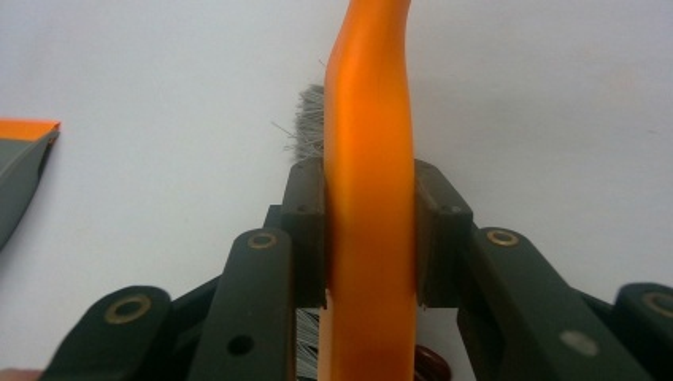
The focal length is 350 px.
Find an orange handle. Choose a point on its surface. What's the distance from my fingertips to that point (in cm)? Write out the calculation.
Where the fingertips would meet: pixel (363, 210), depth ≈ 11.2 cm
Orange handle: pixel (367, 326), depth ≈ 8.2 cm
Forward = object depth - fingertip depth = 8.2 - 11.2 = -3.0 cm
Right of the fingertips ≈ -0.1 cm
Down from the fingertips ≈ 2.6 cm
Straight-line distance = √(forward² + right² + down²) = √((-3.0)² + (-0.1)² + 2.6²) = 4.0 cm
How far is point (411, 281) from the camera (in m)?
0.084
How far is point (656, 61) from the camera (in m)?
0.119
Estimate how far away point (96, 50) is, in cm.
23.1
